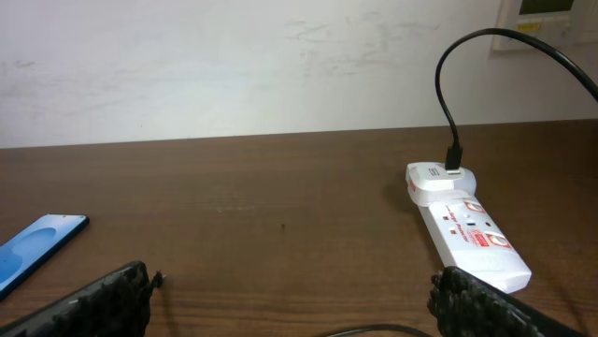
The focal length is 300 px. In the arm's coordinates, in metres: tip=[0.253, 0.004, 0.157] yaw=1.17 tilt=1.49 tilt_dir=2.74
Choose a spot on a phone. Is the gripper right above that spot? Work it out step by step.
Phone: pixel (30, 248)
Where the gripper would land: below the picture
Error right in the picture ≈ -0.332 m
Error up in the picture ≈ 0.198 m
Picture right, in the arm's axes = (cos(yaw), sin(yaw)) = (cos(1.17), sin(1.17)) = (0.390, 0.921)
Picture up, in the arm's axes = (-sin(yaw), cos(yaw)) = (-0.921, 0.390)
Move = error right × picture right + error up × picture up = -0.332 × (0.390, 0.921) + 0.198 × (-0.921, 0.390) = (-0.312, -0.229) m
Target = tip + move = (0.253, 0.004) + (-0.312, -0.229) = (-0.059, -0.225) m
Length of the move = √((-0.312)² + (-0.229)²) = 0.387 m
Lined up (within 0.02 m)? 0.387 ≥ 0.02, so no
